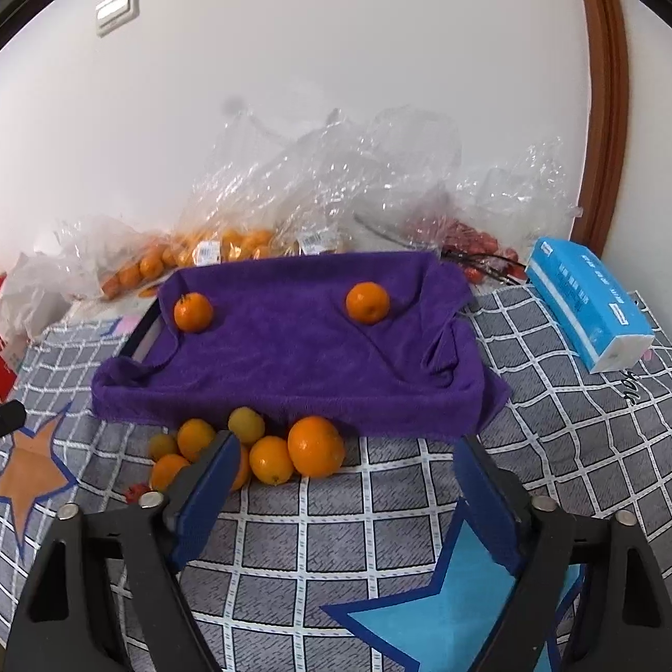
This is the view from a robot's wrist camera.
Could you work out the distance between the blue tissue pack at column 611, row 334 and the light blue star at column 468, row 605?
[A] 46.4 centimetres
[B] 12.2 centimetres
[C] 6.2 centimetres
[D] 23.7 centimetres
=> D
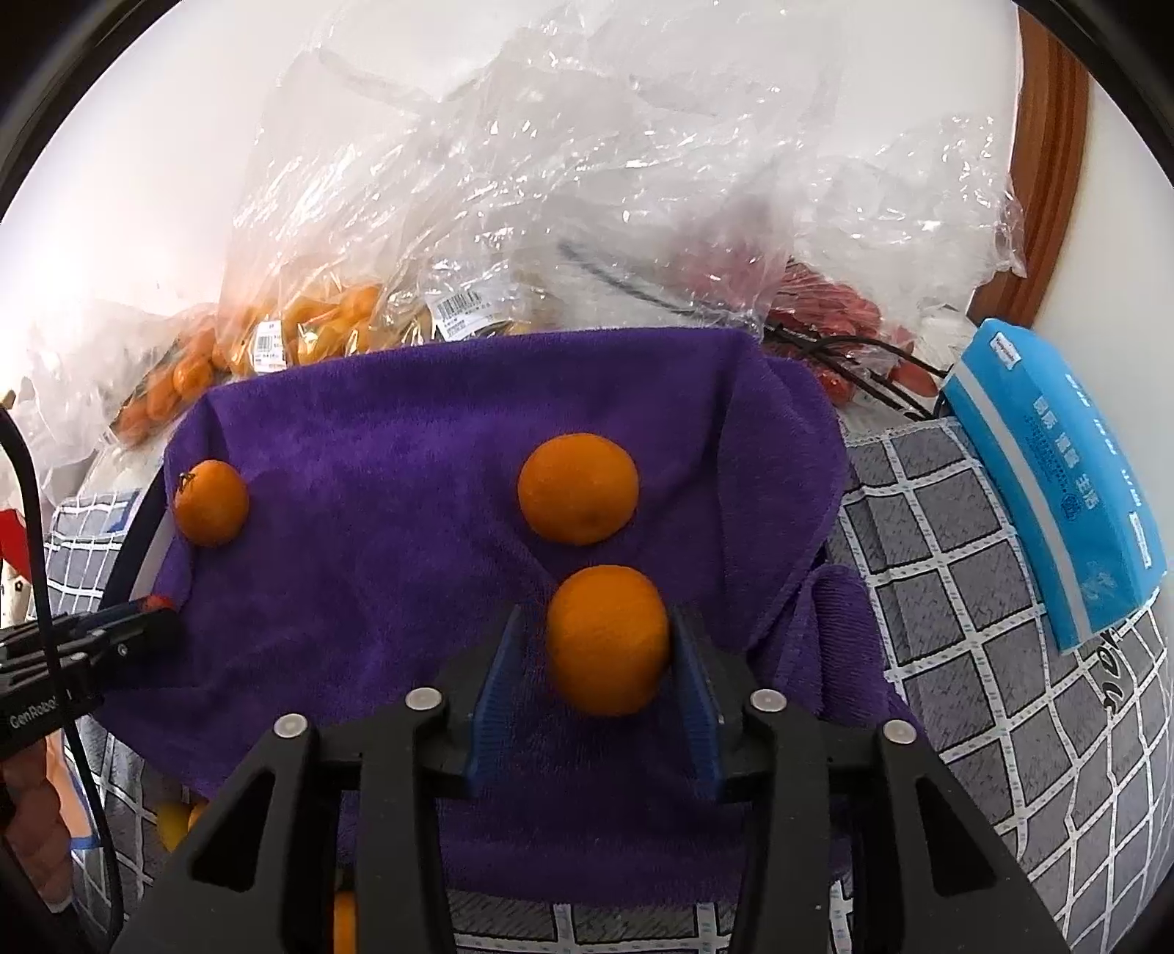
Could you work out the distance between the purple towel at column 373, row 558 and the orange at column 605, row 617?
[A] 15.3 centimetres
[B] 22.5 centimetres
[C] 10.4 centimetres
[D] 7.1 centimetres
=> C
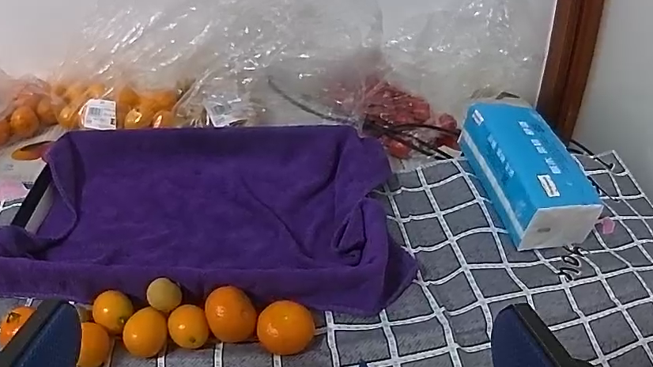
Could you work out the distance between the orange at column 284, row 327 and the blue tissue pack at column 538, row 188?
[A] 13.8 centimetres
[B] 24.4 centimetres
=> B
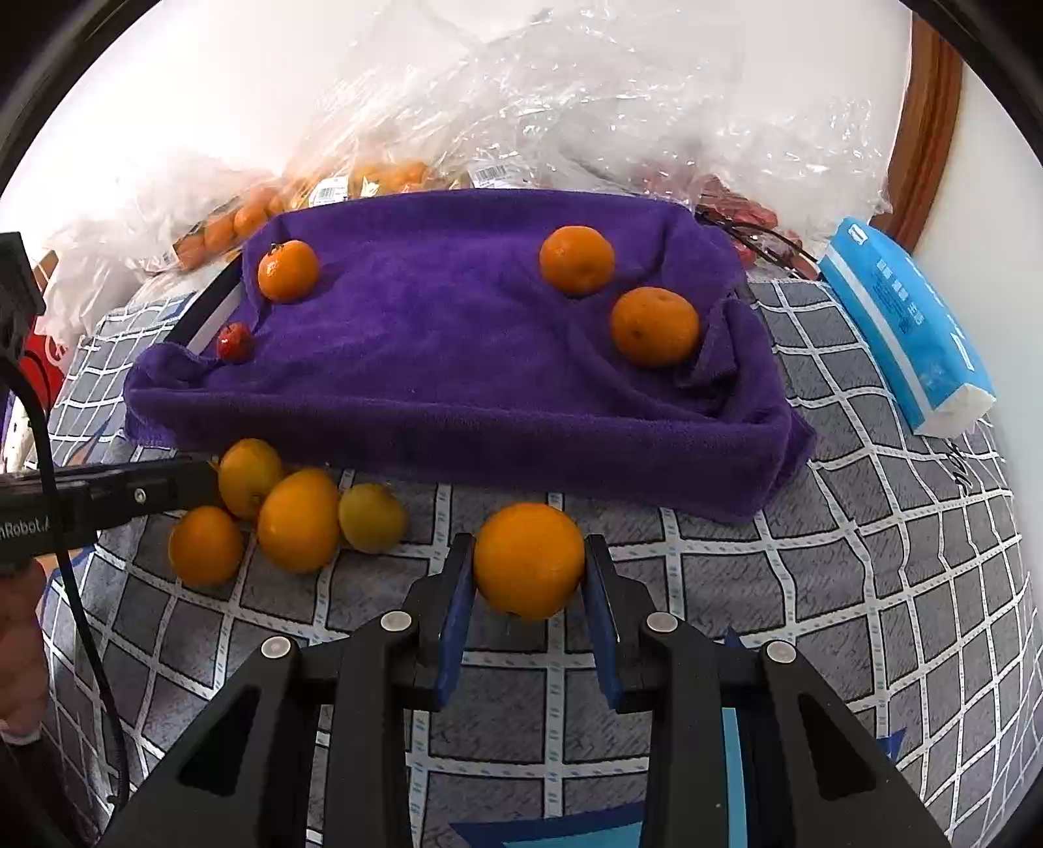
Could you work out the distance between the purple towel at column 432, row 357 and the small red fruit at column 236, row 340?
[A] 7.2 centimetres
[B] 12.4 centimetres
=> B
